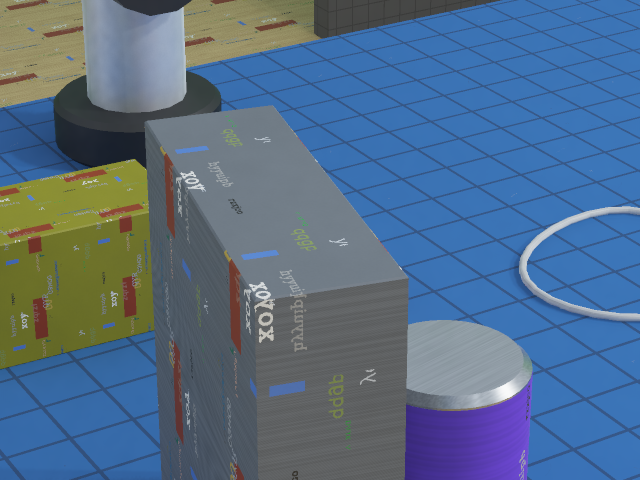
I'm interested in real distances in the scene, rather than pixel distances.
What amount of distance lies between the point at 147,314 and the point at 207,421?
274 mm

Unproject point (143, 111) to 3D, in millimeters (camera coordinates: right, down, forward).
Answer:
(-118, -86, 1266)

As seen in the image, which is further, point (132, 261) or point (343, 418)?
point (132, 261)

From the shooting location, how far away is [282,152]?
0.802 meters

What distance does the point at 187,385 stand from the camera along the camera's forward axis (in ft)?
2.704

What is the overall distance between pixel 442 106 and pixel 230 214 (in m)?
0.636

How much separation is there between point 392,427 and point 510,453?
104 millimetres

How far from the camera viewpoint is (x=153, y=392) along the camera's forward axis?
1.008 meters

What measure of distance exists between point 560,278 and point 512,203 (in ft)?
0.349

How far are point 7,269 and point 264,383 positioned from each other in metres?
0.342

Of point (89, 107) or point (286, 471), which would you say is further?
point (89, 107)

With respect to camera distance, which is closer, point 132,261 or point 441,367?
point 441,367

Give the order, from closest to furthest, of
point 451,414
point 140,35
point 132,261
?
point 451,414
point 132,261
point 140,35

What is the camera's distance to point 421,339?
0.836 metres

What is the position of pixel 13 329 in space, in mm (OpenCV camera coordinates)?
(-166, 49, 1023)

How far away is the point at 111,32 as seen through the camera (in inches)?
48.93

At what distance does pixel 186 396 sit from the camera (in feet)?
2.723

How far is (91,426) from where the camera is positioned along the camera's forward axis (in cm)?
97.8

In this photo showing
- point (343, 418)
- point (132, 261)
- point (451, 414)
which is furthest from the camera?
point (132, 261)

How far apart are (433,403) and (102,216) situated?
0.301 m

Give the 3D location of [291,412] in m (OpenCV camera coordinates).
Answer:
(-0.011, 0.065, 0.710)

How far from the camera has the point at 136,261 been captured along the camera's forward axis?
1044mm

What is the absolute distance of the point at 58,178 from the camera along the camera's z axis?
1.074 metres
